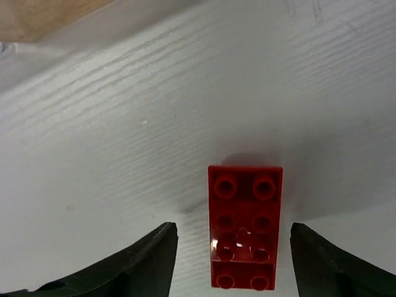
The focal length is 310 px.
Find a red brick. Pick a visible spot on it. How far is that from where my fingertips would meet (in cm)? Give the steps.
Where the fingertips would meet: at (232, 230), depth: about 14.9 cm
Red brick: at (244, 227), depth: about 13.9 cm
Forward = object depth - fingertip depth = 13.9 - 14.9 = -1.0 cm
Right of the fingertips: about 0.6 cm
Down from the fingertips: about -0.2 cm
Total distance = sqrt(forward^2 + right^2 + down^2) = sqrt((-1.0)^2 + 0.6^2 + (-0.2)^2) = 1.2 cm
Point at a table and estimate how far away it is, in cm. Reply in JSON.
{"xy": [376, 117], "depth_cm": 13.6}
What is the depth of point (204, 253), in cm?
16.8
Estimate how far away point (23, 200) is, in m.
0.16
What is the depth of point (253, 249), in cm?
14.0
